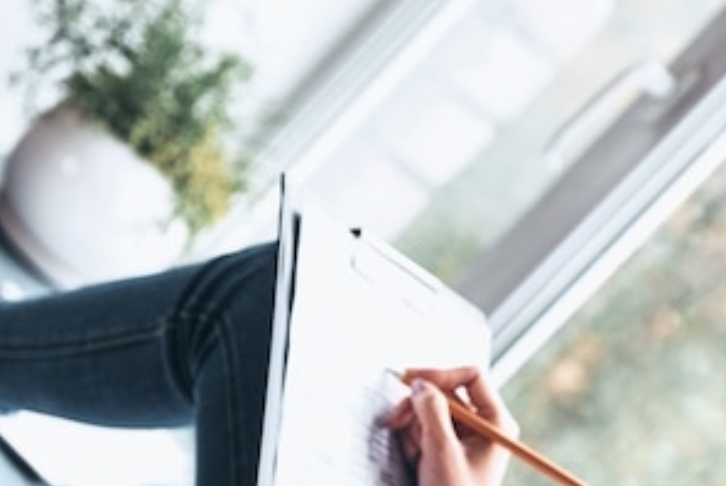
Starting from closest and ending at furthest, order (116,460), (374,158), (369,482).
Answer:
(369,482) < (116,460) < (374,158)

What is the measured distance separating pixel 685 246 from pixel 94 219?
1.80 ft

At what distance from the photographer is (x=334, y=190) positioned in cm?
221

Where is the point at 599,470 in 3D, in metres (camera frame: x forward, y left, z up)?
(1.98, -0.22, -0.21)

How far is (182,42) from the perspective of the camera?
6.54 ft

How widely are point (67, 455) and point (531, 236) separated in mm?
494

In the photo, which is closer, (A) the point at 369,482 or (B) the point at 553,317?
(A) the point at 369,482

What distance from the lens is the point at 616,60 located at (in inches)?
82.9

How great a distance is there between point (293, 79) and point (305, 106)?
0.03 metres

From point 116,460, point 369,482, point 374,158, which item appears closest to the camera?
point 369,482

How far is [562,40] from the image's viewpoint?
214cm

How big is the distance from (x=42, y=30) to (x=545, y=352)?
0.58 metres

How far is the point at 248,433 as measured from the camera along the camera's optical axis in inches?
56.1

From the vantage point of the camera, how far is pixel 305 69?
7.19 ft

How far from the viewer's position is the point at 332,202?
222 centimetres

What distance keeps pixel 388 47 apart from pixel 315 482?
922 mm

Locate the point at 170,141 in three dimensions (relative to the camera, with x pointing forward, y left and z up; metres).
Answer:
(1.98, 0.18, 0.09)

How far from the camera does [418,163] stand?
2.18m

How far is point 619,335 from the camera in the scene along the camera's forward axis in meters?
2.00

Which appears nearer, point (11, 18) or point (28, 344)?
point (28, 344)

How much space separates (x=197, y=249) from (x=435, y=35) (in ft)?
1.07

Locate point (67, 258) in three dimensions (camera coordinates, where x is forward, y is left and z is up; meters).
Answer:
(1.95, 0.27, -0.01)

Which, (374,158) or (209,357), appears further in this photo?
(374,158)
